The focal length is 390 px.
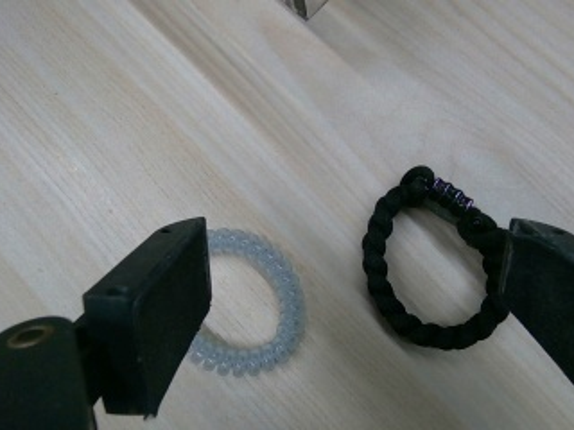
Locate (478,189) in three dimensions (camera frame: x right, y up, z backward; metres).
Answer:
(0.069, 0.009, -0.136)

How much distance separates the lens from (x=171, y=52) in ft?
0.524

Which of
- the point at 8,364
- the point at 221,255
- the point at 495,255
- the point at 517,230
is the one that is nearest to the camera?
the point at 8,364

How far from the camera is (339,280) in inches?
5.40

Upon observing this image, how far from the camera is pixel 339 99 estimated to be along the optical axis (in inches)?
5.80

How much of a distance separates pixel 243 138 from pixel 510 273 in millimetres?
103

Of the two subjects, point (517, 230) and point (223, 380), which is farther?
point (223, 380)

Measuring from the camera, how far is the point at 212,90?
0.155 metres

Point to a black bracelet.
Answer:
(427, 269)

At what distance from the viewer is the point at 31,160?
16.0cm

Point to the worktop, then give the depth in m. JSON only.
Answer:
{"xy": [78, 108], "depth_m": 0.161}

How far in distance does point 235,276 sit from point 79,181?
0.235 ft

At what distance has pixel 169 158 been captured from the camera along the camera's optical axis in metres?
0.153

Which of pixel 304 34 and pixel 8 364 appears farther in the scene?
pixel 304 34

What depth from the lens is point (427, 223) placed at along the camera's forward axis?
0.446ft

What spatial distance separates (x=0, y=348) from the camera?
63mm

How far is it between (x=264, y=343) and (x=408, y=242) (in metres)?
0.062

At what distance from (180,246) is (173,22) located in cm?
11.8

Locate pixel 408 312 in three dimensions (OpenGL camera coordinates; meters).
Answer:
(0.042, -0.034, -0.132)
